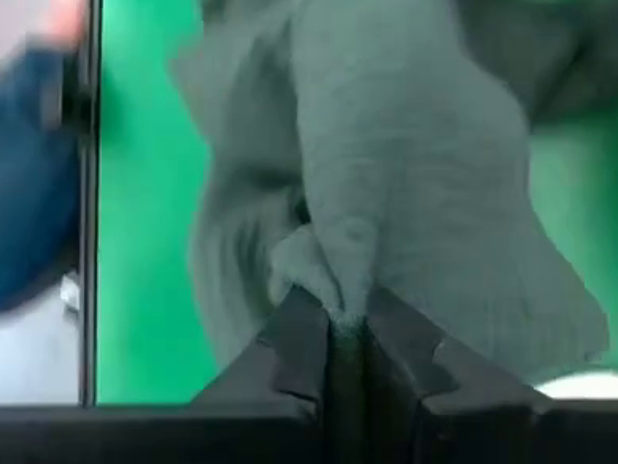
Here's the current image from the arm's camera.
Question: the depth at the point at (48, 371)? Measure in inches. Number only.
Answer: 61.3

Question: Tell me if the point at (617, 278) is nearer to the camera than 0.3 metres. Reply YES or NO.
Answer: NO.

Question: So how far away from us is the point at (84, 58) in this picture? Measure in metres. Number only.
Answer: 0.563

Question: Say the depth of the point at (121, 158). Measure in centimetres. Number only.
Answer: 53.9

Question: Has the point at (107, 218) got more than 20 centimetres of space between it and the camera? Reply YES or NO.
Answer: YES.

